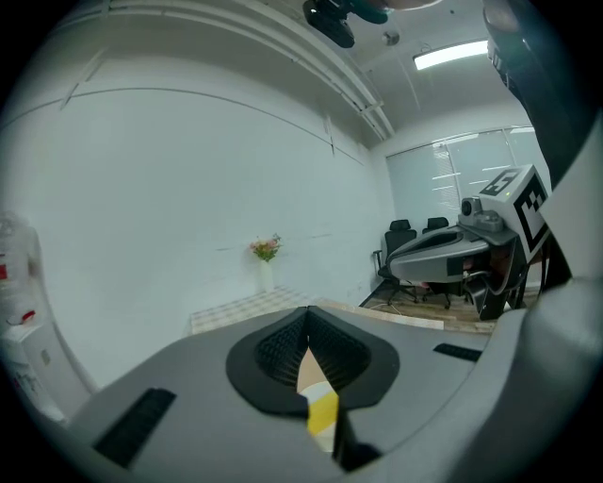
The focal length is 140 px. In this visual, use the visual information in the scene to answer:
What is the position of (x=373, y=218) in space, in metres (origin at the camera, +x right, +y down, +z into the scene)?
(1.113, -0.348, 2.086)

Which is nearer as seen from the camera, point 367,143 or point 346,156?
point 346,156

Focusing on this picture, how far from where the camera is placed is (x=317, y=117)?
1.353 m

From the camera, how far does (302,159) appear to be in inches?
45.50

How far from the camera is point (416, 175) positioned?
179.3cm

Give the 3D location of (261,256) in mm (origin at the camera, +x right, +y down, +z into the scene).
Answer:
(-244, 93, 817)

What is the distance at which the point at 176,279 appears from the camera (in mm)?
552

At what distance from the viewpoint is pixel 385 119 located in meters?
1.557

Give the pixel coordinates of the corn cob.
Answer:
[322,415]

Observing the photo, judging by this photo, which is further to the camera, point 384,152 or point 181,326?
point 384,152

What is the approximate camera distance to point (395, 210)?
2171 mm

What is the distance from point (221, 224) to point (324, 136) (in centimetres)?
146.9

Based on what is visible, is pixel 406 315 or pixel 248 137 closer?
pixel 248 137

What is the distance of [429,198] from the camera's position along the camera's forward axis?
172.0 cm

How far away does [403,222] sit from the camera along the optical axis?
1.989 meters

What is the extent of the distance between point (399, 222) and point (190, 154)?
2.632 meters

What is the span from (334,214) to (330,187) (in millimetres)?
286

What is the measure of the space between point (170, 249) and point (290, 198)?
835 millimetres
